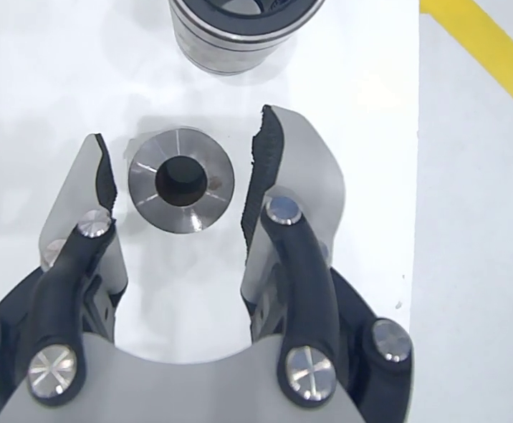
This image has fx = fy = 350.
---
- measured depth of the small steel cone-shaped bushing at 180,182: 0.116 m
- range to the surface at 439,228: 0.870 m
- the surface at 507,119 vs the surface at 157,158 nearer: The surface at 157,158
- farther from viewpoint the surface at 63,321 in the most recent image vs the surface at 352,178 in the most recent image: The surface at 352,178 in the most recent image
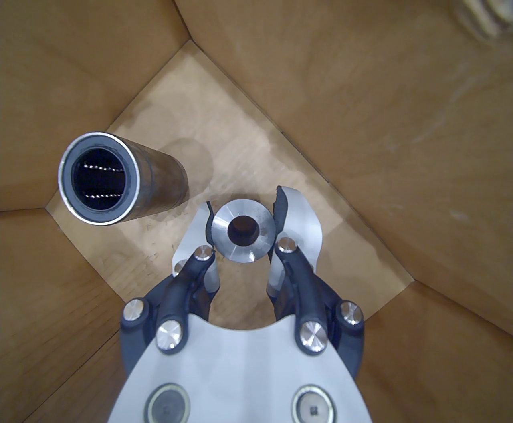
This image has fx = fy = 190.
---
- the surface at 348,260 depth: 0.160 m
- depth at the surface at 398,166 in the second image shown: 0.073 m
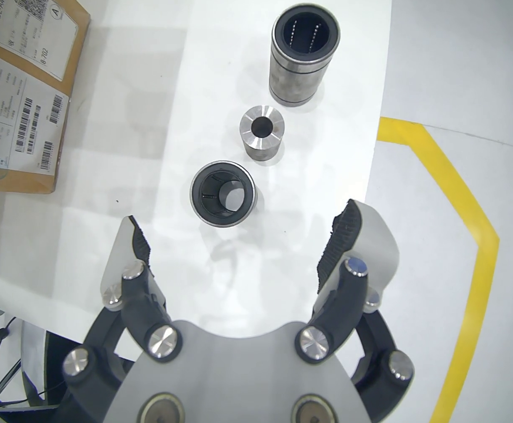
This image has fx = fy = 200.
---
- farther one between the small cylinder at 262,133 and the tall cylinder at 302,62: The small cylinder
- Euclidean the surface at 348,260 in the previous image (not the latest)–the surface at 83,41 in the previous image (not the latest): 0.242 m
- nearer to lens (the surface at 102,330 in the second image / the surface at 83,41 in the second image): The surface at 83,41 in the second image
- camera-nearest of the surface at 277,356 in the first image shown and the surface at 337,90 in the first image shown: The surface at 277,356 in the first image shown
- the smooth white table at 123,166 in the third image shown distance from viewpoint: 0.223 m
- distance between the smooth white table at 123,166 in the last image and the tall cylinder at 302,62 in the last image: 0.214 m
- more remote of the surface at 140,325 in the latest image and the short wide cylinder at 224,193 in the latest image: The short wide cylinder at 224,193 in the latest image
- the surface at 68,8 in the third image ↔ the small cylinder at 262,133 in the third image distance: 0.277 m
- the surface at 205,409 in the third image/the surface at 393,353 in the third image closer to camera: The surface at 205,409 in the third image
